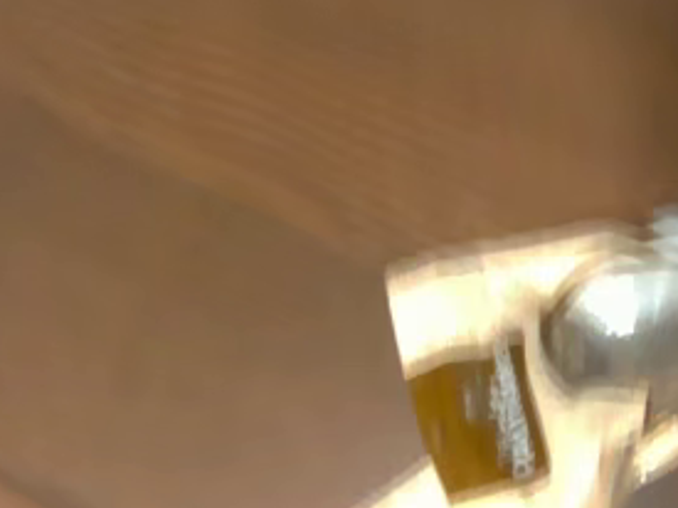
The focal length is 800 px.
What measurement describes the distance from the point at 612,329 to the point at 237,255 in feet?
0.640

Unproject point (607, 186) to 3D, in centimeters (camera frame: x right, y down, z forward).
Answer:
(12.9, -3.3, 37.2)

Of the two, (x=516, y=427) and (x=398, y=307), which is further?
(x=398, y=307)

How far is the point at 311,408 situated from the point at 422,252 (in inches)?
3.74

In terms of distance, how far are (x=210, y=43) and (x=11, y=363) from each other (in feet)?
0.663

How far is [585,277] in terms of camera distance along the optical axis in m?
0.361

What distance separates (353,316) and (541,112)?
138 millimetres

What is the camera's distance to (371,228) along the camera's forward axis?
0.410 m

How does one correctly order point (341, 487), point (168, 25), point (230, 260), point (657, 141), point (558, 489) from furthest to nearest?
point (168, 25)
point (230, 260)
point (341, 487)
point (657, 141)
point (558, 489)

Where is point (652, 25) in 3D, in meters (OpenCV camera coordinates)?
(0.153, -0.113, 0.378)

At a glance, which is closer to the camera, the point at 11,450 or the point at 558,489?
the point at 558,489

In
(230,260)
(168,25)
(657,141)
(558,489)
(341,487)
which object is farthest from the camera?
(168,25)

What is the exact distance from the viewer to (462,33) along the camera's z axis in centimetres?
41.0

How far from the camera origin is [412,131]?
410 millimetres

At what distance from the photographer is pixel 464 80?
40.6cm

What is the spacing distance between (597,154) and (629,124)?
21 mm

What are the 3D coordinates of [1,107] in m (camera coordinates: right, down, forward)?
(-0.182, -0.080, 0.494)

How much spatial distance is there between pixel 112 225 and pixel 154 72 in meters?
0.085

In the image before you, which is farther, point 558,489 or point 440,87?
point 440,87

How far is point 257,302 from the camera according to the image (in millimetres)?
424

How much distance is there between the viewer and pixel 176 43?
46.3 cm

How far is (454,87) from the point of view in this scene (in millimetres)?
407

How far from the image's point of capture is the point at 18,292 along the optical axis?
47.2cm
